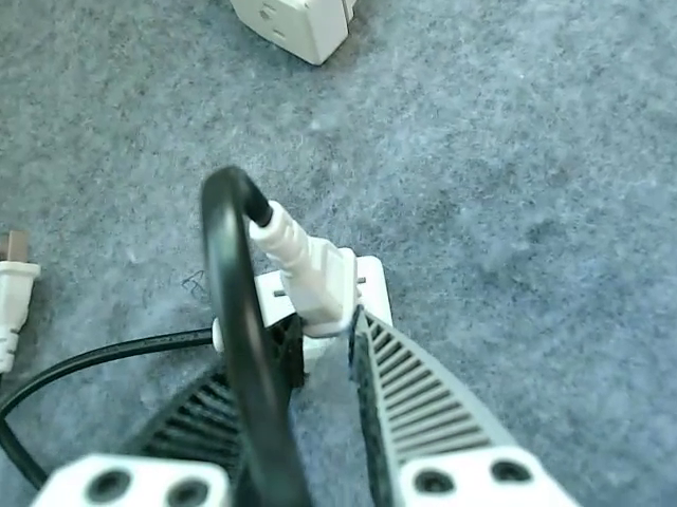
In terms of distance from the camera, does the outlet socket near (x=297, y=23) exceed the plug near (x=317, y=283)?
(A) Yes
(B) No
A
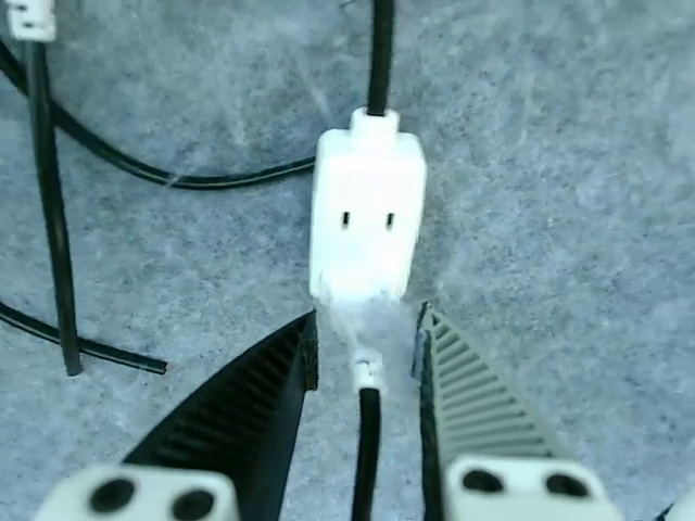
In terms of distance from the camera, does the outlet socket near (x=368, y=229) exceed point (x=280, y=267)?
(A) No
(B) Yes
A
